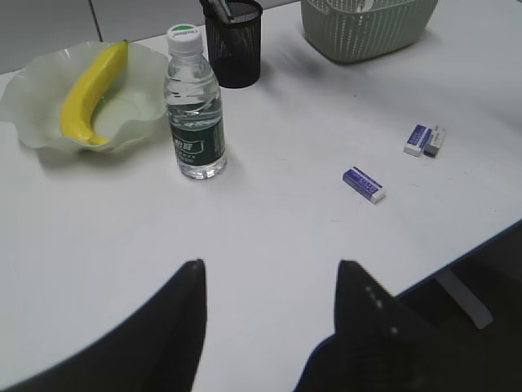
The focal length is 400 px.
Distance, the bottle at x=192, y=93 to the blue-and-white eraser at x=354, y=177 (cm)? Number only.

20.7

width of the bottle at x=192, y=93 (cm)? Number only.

5.5

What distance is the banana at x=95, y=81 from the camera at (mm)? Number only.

534

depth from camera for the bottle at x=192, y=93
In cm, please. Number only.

39.3

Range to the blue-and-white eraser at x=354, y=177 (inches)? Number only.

18.4

